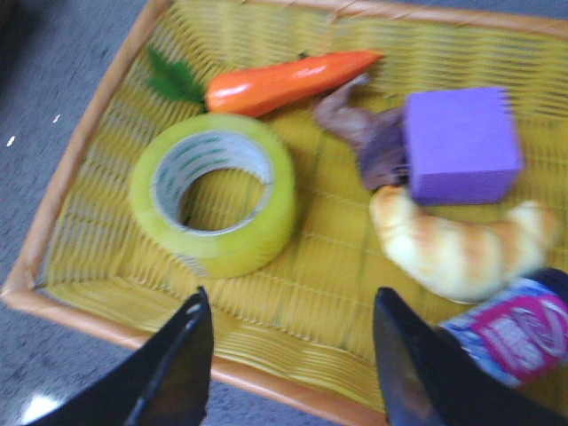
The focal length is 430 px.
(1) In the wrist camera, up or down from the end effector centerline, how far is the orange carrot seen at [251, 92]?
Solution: up 3 cm
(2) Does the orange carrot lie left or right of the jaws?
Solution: left
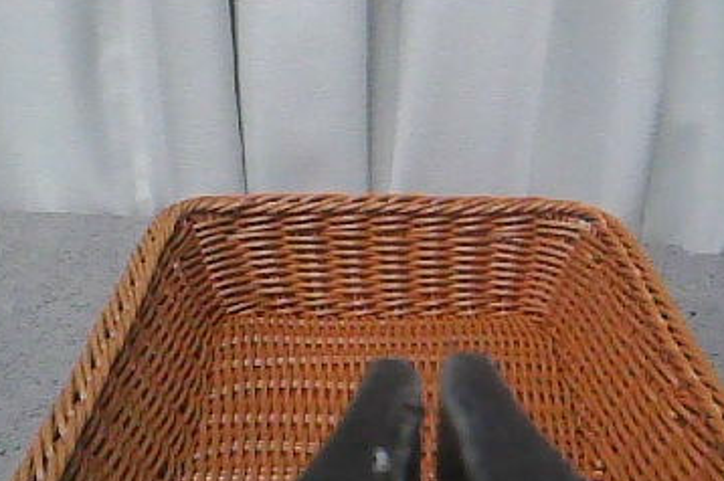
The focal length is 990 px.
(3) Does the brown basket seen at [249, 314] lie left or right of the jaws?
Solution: left
